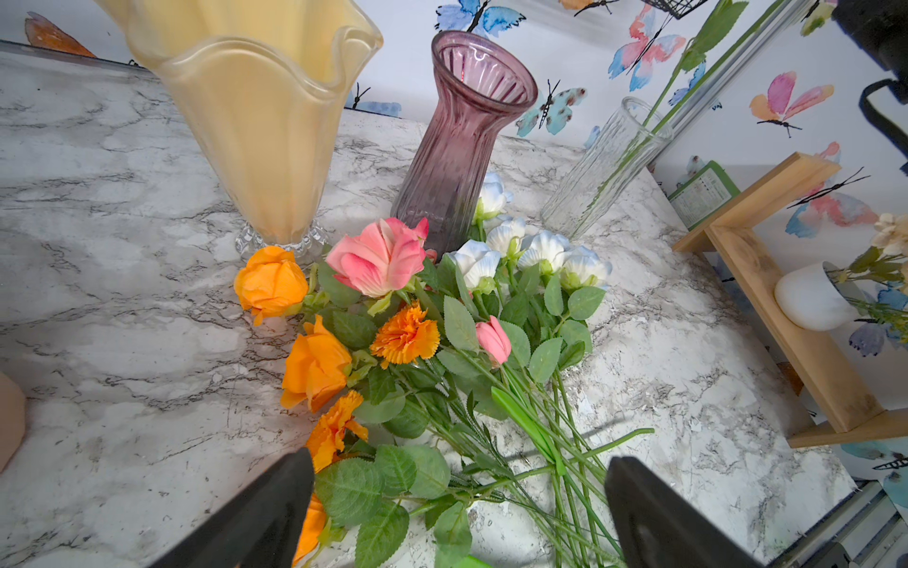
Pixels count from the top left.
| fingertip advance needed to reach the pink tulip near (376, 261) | 17 centimeters |
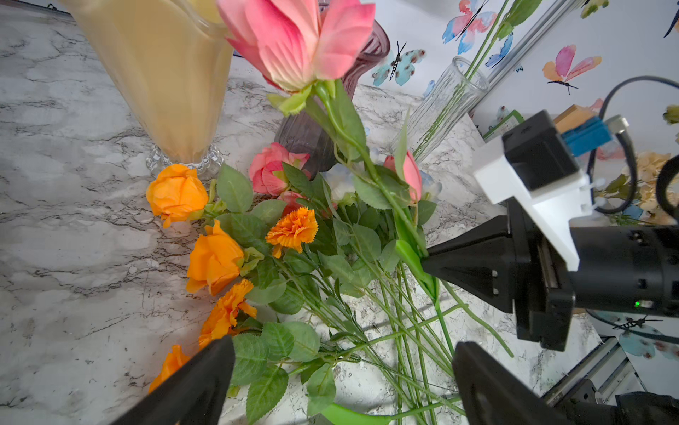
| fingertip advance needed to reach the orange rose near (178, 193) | 18 centimeters |
